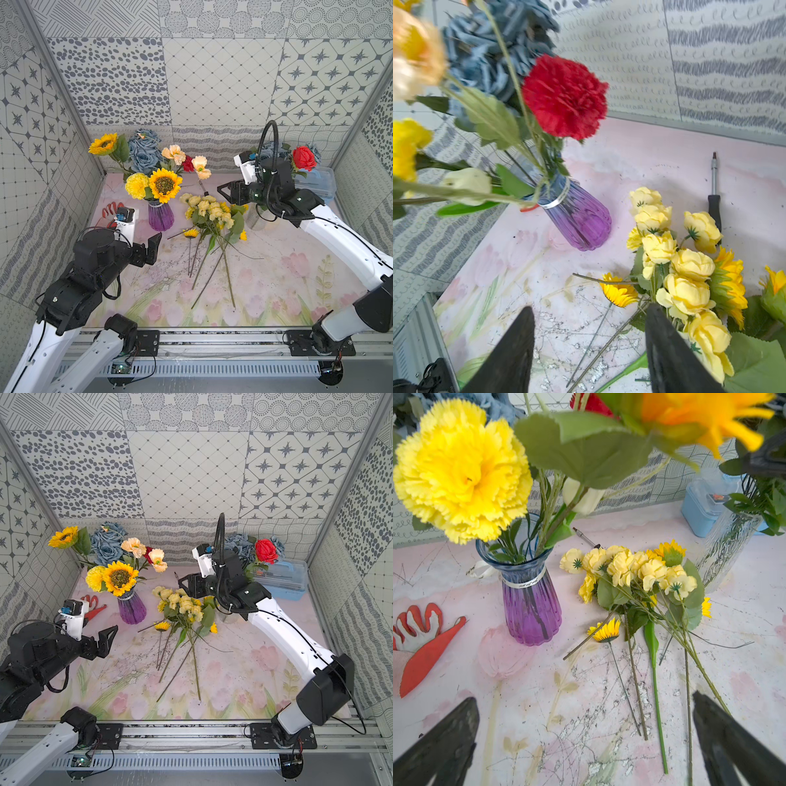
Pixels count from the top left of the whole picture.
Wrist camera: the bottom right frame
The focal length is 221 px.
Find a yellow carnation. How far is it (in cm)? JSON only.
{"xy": [462, 471], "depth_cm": 13.0}
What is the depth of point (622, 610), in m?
0.453
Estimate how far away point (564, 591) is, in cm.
50.9
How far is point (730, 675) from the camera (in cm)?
41.6
